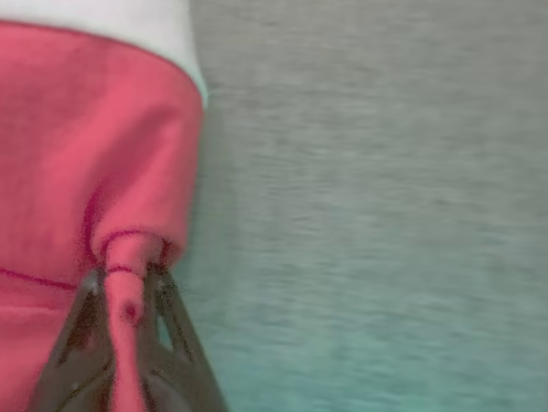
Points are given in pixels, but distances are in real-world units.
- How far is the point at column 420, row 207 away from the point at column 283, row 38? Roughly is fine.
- ~5 centimeters
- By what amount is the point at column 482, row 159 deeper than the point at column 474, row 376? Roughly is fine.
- ~2 centimeters
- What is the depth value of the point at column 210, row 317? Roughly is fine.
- ~10 centimeters
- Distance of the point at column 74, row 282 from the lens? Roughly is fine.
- ~10 centimeters
